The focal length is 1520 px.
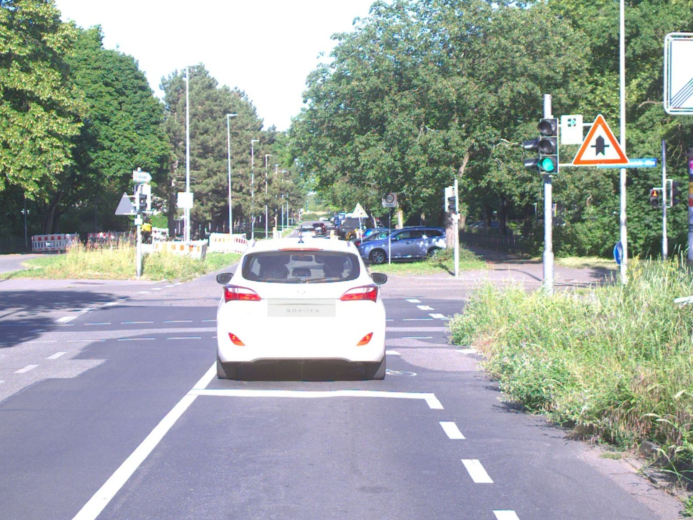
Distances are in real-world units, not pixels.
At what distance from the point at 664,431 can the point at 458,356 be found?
8.43 meters

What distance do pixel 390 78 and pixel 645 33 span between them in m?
13.7

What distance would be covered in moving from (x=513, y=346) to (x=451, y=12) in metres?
43.2

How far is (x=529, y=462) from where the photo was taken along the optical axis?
1065cm

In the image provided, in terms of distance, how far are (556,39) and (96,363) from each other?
4058 cm

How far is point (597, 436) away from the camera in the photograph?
11.3m

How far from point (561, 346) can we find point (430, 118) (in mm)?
43365

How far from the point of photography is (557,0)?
58.1 m

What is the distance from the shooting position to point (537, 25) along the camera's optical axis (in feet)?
185

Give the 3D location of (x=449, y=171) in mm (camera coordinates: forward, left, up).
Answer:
(57042, -3854, 3310)

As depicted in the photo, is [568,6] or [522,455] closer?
[522,455]

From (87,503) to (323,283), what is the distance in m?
6.52

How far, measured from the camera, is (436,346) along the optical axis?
68.0 feet

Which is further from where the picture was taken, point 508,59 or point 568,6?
point 568,6

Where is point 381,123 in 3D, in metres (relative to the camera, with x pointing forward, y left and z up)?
(58.03, -1.33, 5.18)

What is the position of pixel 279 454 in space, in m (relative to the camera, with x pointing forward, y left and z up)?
(10.83, 0.48, -1.38)

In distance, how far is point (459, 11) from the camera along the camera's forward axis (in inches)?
2193

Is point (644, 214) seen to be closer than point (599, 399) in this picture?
No

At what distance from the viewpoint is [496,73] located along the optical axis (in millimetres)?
55922

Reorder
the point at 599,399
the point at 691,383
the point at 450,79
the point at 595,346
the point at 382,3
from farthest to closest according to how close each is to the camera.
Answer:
the point at 382,3
the point at 450,79
the point at 595,346
the point at 599,399
the point at 691,383

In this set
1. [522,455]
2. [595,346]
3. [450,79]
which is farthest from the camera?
[450,79]

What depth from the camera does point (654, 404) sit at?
10.6 metres

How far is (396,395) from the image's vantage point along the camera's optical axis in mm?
14777
